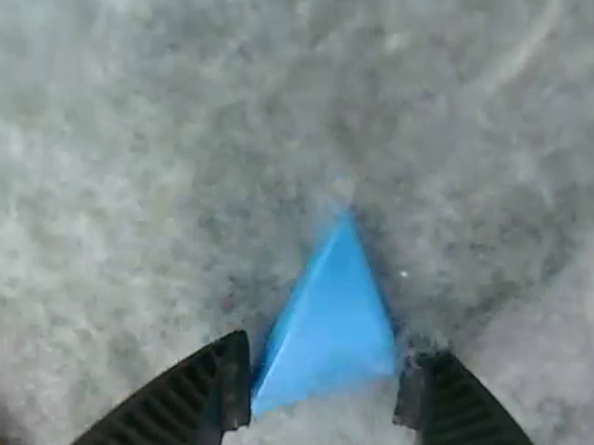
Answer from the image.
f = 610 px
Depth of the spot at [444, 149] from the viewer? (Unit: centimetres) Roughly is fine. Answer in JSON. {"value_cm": 10}
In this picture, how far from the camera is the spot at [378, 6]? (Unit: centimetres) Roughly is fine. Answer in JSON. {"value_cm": 9}
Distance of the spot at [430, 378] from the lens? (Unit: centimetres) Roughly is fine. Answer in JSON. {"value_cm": 11}
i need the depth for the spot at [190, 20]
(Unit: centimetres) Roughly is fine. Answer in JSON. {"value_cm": 9}
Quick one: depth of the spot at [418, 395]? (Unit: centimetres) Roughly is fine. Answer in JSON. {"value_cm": 11}
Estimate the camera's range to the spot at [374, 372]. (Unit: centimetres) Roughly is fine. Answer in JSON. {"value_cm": 11}
